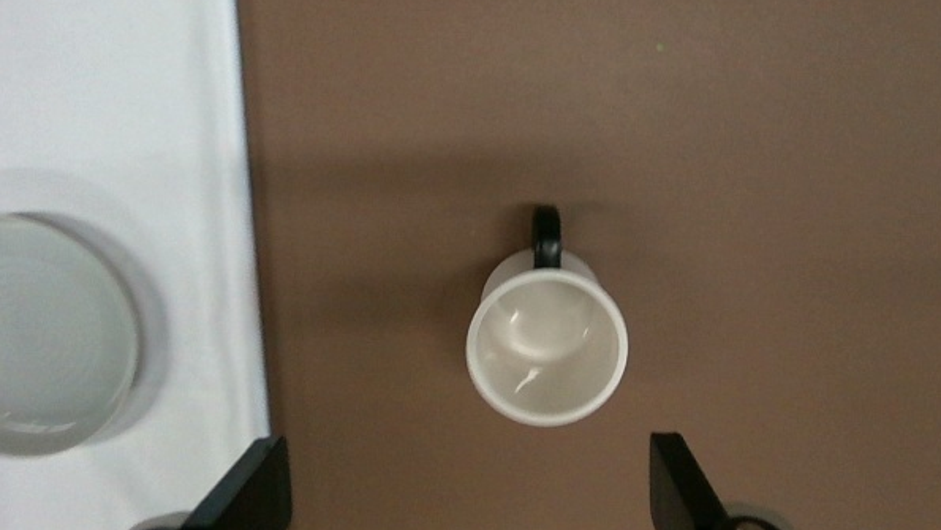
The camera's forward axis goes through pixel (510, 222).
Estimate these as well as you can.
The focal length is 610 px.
Prompt: Tell me the x, y, z offset in mm from the gripper's fingertips to the mug, along camera axes x right, y down, z forward.
Response: 38, 30, 277

